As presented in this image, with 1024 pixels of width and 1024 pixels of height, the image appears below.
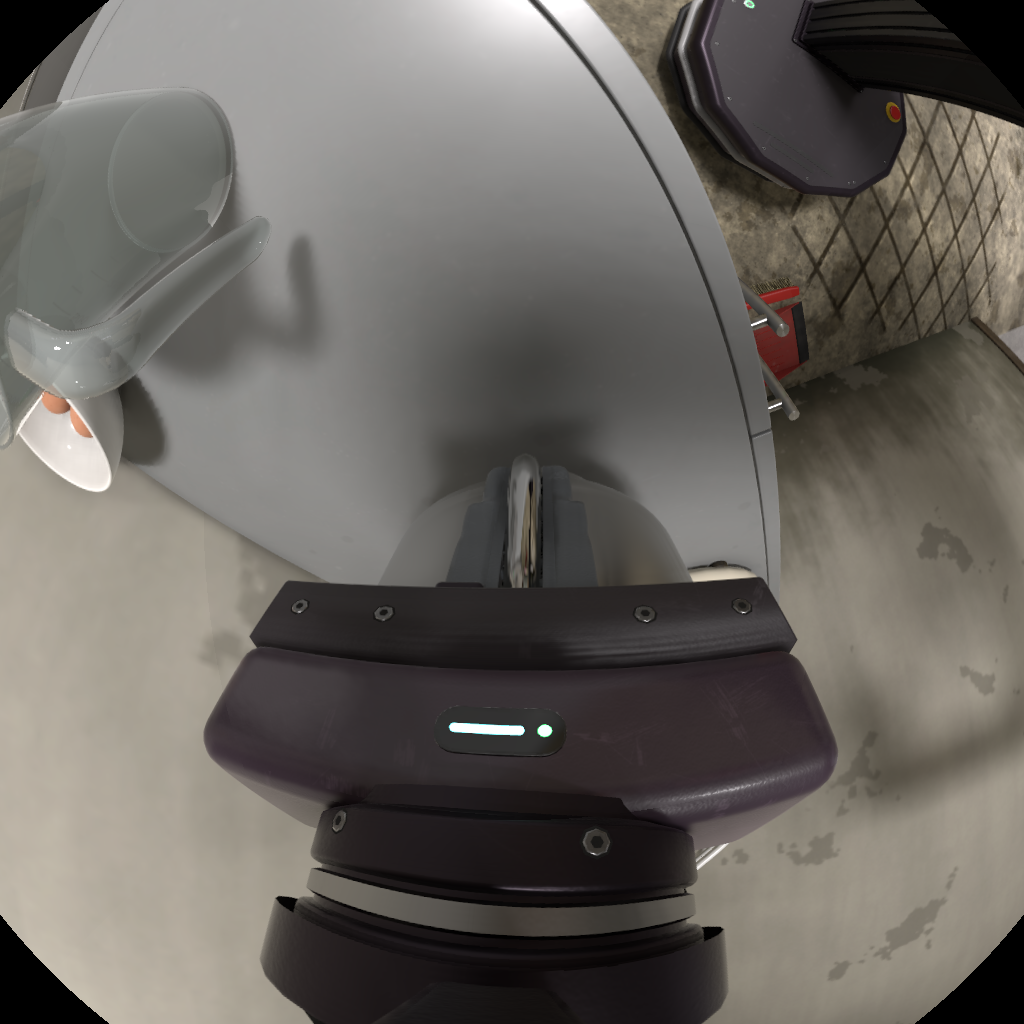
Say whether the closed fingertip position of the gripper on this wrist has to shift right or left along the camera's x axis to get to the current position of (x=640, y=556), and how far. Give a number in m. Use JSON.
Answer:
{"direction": "right", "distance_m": 0.046}

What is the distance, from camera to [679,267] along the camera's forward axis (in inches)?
6.06

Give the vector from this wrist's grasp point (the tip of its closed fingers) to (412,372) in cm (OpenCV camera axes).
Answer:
(-6.5, -7.1, 5.0)

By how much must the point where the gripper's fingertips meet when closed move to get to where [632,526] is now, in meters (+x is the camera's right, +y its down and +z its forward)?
(0.047, 0.017, 0.007)

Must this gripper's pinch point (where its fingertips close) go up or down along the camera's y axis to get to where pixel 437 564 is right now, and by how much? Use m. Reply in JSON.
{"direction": "down", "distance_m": 0.031}

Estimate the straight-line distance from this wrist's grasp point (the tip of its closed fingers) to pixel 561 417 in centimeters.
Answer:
9.4

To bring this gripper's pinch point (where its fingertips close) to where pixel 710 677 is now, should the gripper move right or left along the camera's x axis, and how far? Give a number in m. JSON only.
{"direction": "right", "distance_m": 0.025}

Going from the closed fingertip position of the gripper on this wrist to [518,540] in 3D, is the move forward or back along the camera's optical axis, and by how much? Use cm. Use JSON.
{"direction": "back", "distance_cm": 5.6}

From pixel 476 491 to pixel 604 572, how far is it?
7.4cm

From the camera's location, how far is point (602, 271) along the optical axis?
0.528 feet

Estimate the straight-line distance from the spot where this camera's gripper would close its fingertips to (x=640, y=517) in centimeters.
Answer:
5.8

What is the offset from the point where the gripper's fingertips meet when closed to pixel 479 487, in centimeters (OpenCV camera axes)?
(-2.3, -0.2, 2.5)

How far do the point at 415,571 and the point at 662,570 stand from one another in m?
0.10

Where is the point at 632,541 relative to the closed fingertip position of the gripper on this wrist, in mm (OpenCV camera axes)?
(44, 23, -2)

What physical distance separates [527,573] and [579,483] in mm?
92

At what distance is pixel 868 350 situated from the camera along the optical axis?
913mm

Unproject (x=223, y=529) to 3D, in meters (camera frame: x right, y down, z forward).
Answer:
(-0.324, 0.020, 0.358)

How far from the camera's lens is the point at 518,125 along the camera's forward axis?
10.5 cm

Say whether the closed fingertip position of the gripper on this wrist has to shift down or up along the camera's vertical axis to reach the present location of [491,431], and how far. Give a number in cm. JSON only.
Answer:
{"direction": "up", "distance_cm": 4.2}

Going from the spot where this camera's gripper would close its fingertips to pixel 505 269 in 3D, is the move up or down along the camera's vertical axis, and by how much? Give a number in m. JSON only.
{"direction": "up", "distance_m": 0.105}
